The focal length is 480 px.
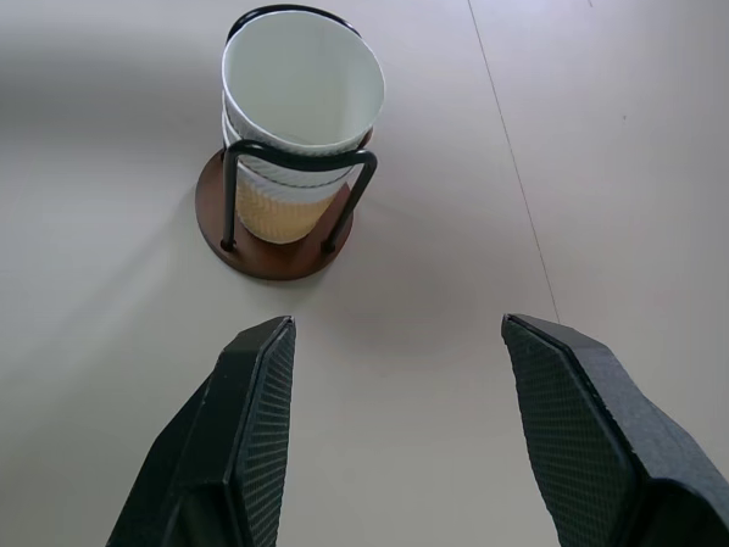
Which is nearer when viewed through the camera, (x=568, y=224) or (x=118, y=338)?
(x=118, y=338)

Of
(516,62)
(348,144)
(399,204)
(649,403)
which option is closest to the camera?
(649,403)

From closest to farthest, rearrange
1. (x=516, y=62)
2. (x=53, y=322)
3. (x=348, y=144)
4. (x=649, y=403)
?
(x=649, y=403) < (x=348, y=144) < (x=53, y=322) < (x=516, y=62)

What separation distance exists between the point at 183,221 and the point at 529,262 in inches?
9.97

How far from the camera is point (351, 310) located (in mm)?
315

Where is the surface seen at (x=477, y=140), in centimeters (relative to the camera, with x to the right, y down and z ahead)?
(9.3, -10.9, 40.0)

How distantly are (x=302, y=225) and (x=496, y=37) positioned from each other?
300 millimetres

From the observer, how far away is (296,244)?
1.018 feet

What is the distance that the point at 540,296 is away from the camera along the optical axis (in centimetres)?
36.6

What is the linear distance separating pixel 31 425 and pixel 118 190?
0.471 ft

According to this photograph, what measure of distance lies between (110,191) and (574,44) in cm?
44.6

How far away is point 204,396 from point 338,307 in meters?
0.24

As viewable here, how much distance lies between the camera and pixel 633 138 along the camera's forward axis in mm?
459

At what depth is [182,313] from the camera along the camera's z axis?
0.28 metres

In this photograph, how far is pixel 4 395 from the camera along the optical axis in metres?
0.24

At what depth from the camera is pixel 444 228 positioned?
35.9cm

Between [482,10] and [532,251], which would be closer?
[532,251]

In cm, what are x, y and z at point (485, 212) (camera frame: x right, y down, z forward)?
(9.4, -4.7, 37.7)

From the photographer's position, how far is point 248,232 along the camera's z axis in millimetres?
303

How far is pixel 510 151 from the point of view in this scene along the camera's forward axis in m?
0.41

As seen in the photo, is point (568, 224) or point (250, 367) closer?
point (250, 367)

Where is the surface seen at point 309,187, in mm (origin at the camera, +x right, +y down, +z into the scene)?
(-27, -42, 233)

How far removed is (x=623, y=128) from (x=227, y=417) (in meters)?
0.50
